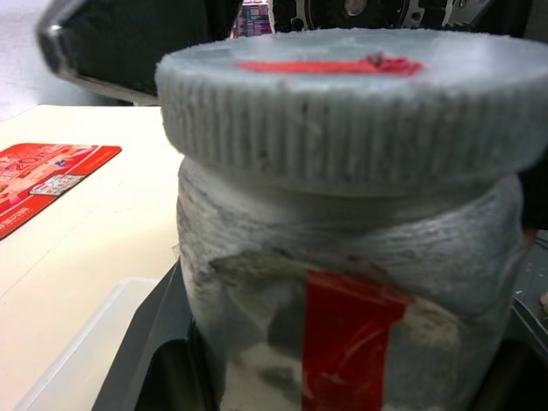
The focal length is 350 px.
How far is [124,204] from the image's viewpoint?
1.406 feet

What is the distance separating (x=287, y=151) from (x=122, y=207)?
421 millimetres

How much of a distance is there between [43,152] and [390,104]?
0.69 metres

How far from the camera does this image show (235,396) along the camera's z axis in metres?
0.06

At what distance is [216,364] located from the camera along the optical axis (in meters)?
0.06

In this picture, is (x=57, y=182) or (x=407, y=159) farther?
(x=57, y=182)

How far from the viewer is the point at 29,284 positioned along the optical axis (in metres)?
0.31

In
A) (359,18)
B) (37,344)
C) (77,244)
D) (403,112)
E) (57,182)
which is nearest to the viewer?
(403,112)

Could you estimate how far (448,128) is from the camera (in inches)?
1.70

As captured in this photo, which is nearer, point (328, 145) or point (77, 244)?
point (328, 145)

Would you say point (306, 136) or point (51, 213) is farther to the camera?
point (51, 213)

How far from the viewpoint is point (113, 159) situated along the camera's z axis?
1.795 ft

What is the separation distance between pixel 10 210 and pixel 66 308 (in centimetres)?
22.2

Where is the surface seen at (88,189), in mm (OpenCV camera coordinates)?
(-254, -22, 466)

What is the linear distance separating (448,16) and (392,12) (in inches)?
0.57

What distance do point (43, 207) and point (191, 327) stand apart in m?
0.46

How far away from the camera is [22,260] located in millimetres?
343

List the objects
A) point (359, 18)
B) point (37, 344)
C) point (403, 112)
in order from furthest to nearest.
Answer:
point (37, 344) > point (359, 18) > point (403, 112)

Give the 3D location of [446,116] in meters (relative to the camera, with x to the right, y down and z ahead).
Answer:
(0.021, -0.011, 0.042)

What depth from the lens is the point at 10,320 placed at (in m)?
0.28

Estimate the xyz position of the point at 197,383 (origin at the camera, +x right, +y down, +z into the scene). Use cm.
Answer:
(-1.4, 3.3, 6.3)

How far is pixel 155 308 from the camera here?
2.61 inches
